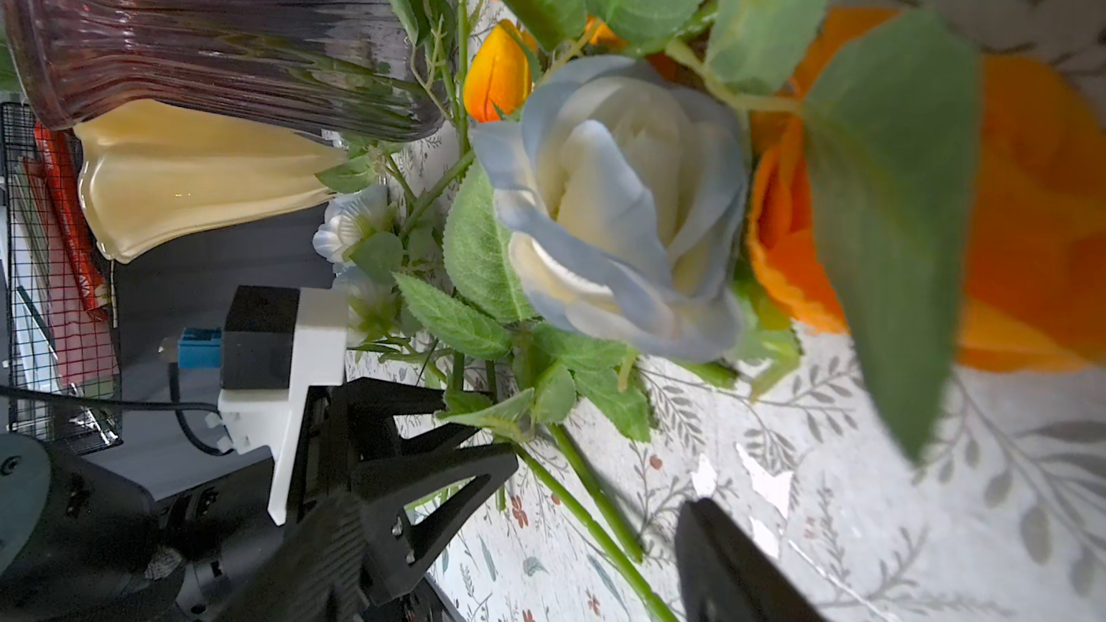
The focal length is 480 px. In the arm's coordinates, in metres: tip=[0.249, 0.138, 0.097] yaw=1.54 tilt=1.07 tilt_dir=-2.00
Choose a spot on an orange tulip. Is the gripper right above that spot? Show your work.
Orange tulip: pixel (500, 70)
Where the gripper would land: (795, 413)
Error right in the image ≈ -0.124 m
Error up in the image ≈ 0.109 m
Image right, in the arm's axes = (cos(yaw), sin(yaw)) = (cos(1.54), sin(1.54)) = (0.031, 1.000)
Image up, in the arm's axes = (-sin(yaw), cos(yaw)) = (-1.000, 0.031)
Move = error right × image right + error up × image up = -0.124 × (0.031, 1.000) + 0.109 × (-1.000, 0.031) = (-0.113, -0.121) m
Target = tip + move = (0.249, 0.138) + (-0.113, -0.121) = (0.136, 0.017) m
Length of the move = √((-0.113)² + (-0.121)²) = 0.166 m
Lined up (within 0.02 m)? 0.166 ≥ 0.02, so no
